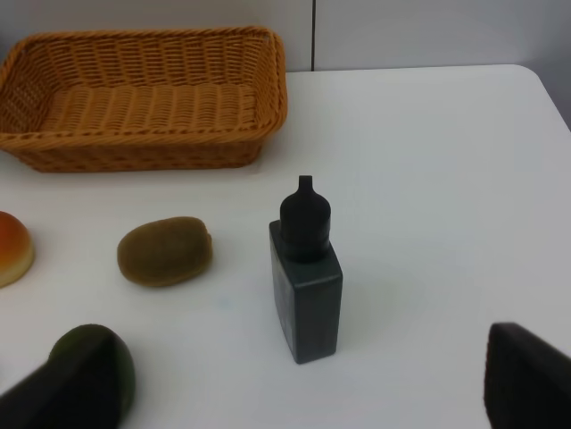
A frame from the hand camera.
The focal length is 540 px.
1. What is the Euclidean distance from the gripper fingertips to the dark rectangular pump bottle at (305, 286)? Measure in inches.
8.4 in
